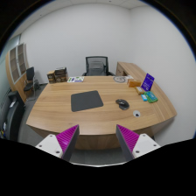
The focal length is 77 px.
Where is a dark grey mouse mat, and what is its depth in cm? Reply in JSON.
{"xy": [85, 101], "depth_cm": 63.1}
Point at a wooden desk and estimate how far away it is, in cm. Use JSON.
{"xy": [61, 112], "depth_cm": 54.3}
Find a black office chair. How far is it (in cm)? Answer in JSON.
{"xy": [95, 66], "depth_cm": 127.8}
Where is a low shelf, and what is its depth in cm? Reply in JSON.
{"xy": [59, 76], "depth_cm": 80.5}
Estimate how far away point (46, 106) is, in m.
0.576
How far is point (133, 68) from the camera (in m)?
1.312
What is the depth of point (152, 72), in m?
1.043
